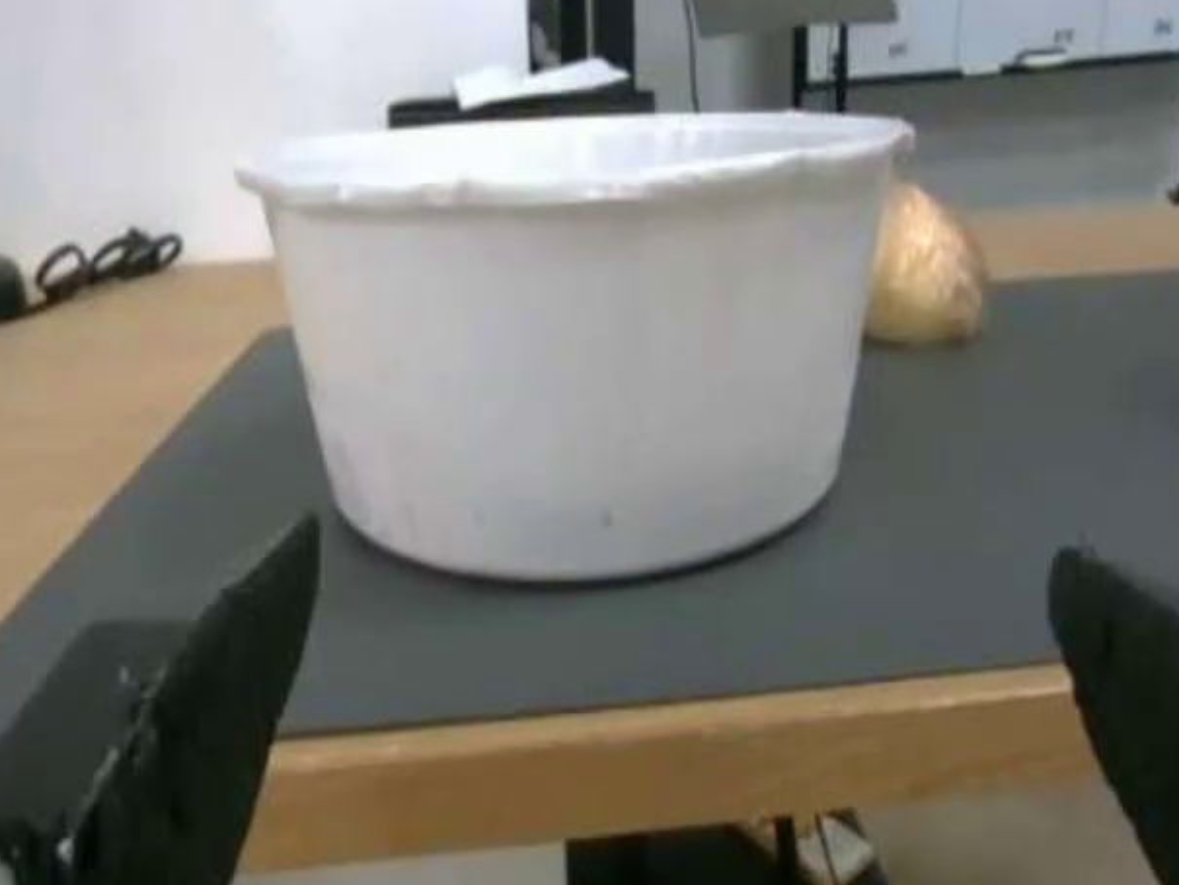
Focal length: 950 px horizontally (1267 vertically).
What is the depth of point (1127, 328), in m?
0.519
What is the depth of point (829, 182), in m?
0.267
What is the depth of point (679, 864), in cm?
132.4
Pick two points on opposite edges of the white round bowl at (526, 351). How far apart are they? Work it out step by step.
True span ~ 17.9 cm
Edges: (301, 363), (861, 334)
Span in the image = sqrt((861 - 301)**2 + (363 - 334)**2) = 561 px
